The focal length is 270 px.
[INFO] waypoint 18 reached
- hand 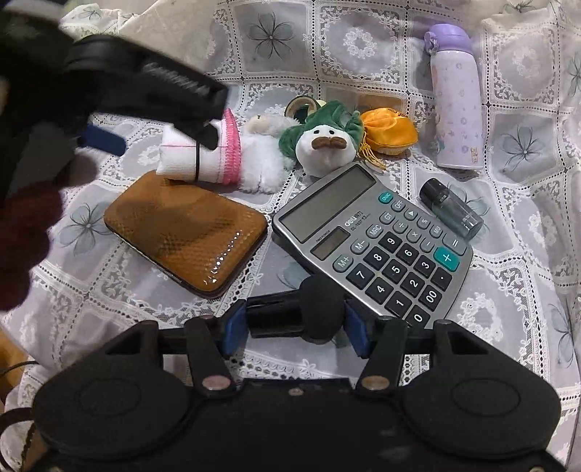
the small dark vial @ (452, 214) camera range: 228 mm
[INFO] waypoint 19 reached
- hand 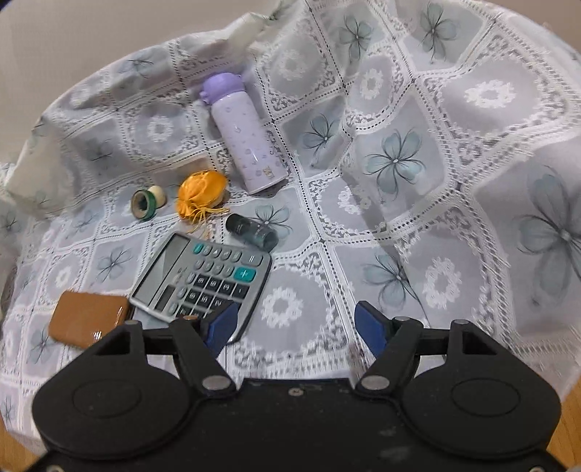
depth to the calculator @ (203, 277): 293 mm
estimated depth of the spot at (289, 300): 267 mm
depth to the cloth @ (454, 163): 187 mm
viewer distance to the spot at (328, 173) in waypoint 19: 397 mm
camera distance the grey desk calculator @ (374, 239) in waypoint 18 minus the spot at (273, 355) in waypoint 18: 54 mm
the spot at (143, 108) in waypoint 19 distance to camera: 357 mm
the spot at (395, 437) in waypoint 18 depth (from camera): 39 mm
